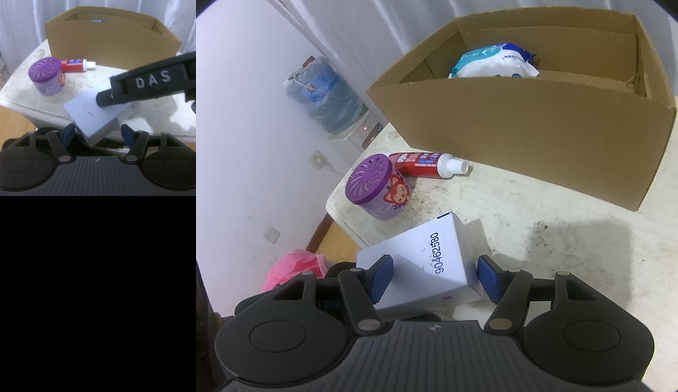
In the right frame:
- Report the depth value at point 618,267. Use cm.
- Approximately 12.9 cm
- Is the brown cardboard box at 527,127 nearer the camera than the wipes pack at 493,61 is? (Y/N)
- Y
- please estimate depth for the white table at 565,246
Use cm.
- Approximately 16.1 cm
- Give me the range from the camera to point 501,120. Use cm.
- Approximately 16.6 cm
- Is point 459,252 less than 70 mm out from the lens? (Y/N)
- N
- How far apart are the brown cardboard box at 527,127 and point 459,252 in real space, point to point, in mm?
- Approximately 108 mm
